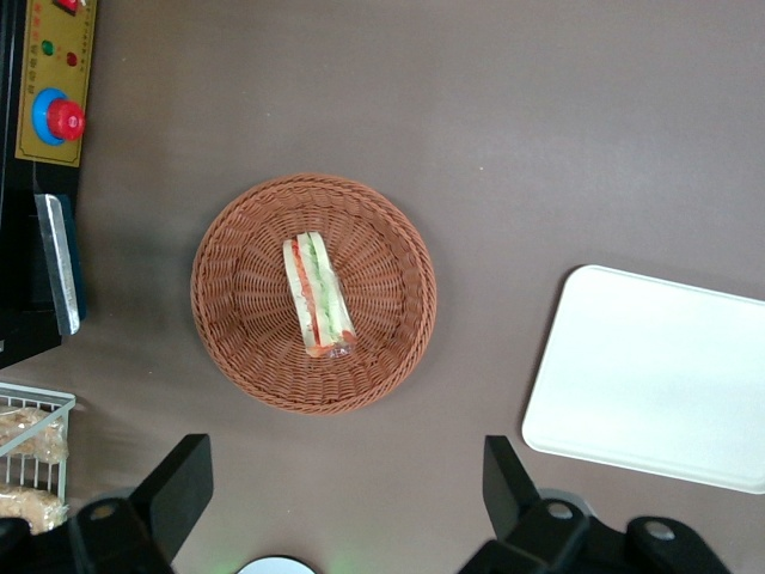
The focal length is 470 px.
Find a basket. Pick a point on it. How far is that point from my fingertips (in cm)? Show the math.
Where the fingertips would meet: at (351, 441), depth ≈ 16.3 cm
Basket: at (238, 300), depth ≈ 60.1 cm
Ahead = object depth - fingertip depth = 60.1 - 16.3 = 43.8 cm
Right of the fingertips ≈ -17.9 cm
Down from the fingertips ≈ -4.3 cm
Distance = √(ahead² + right² + down²) = √(43.8² + (-17.9)² + (-4.3)²) = 47.5 cm
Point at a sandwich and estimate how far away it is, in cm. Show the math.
Pixel: (317, 295)
Opposite edges: (294, 301), (340, 289)
Size in pixels = √((340 - 294)² + (301 - 289)²) = 48 px
True size ≈ 5.3 cm
Distance = focal length · true size / size in pixels = 470 · 5.3 / 48 = 51.9 cm
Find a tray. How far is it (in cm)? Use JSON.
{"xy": [656, 377], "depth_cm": 62.2}
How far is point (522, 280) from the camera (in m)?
0.599
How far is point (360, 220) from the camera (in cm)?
57.0
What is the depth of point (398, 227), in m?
0.529
